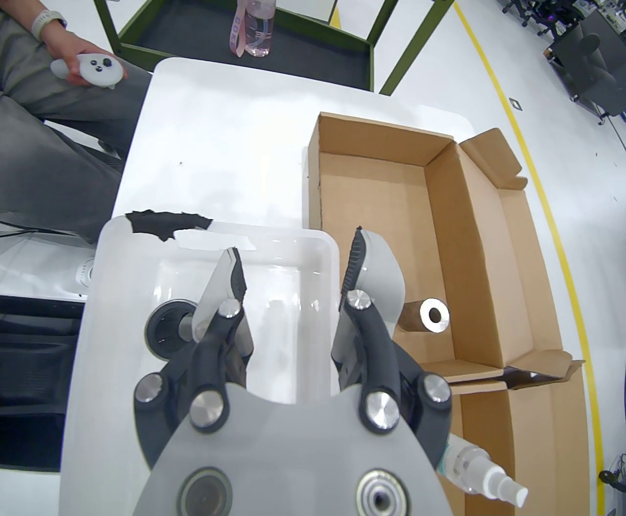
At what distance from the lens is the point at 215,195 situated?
0.314 m

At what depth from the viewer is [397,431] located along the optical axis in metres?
0.054

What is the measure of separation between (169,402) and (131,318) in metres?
0.236

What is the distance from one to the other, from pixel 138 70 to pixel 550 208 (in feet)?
7.260

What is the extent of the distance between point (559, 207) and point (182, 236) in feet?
7.427

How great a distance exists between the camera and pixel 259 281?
0.957 ft

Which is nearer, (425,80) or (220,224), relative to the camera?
(220,224)

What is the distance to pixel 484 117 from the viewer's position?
153.3 cm

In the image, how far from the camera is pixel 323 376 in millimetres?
202

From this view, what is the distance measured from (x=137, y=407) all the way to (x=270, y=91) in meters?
0.441

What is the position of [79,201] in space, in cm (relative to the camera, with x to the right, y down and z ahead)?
(-38.3, -8.0, 38.0)

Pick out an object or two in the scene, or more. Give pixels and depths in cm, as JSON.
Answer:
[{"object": "white plastic tray", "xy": [292, 234], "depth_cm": 21.5}, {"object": "white spray bottle", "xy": [481, 476], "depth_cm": 16.9}, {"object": "two-compartment cardboard box", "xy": [371, 205], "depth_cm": 35.3}, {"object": "pink bottle", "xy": [252, 28], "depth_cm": 59.7}, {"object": "short stem", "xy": [167, 333], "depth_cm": 20.0}, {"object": "metal cylinder", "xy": [429, 317], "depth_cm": 27.7}]

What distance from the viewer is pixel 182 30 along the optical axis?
24.27 inches

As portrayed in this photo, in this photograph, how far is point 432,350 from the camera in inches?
12.10

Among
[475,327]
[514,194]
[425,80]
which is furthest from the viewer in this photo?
[425,80]

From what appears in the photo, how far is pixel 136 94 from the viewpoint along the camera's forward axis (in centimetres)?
44.7

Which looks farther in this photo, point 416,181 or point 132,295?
point 416,181

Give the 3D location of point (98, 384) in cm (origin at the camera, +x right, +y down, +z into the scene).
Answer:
(-16.7, 11.1, 17.9)
